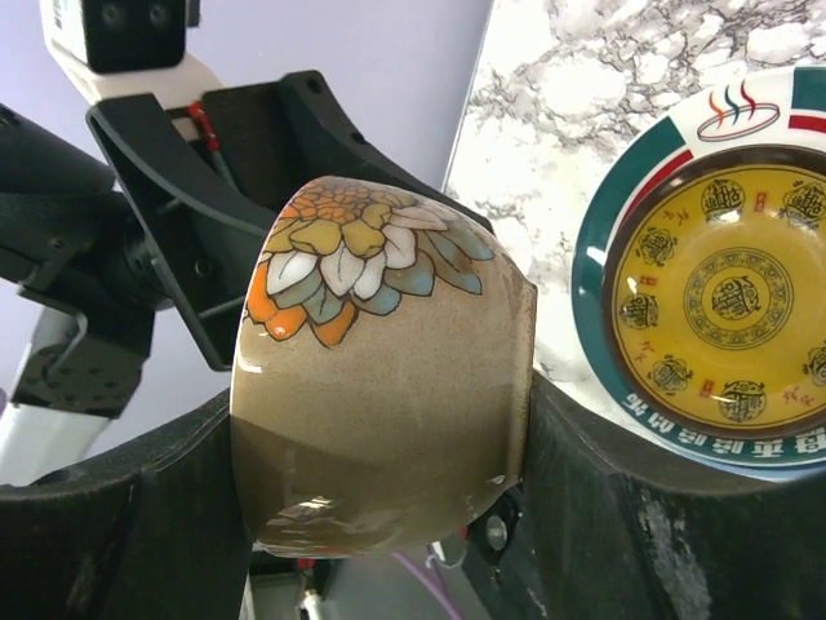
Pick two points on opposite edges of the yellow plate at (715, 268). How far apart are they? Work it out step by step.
Real size ≈ 14.9 cm
Edge pixels: (714, 155), (714, 434)
Apparent size = 434 − 155 = 279 px
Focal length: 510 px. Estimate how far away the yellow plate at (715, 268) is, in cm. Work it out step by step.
Depth = focal length × real size ÷ apparent size = 510 × 14.9 ÷ 279 = 27.2 cm
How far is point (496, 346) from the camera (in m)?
0.117
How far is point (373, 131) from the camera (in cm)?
68.1
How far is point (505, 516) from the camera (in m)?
0.475
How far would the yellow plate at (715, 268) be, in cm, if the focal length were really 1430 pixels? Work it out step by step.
Depth = focal length × real size ÷ apparent size = 1430 × 14.9 ÷ 279 = 76.4 cm
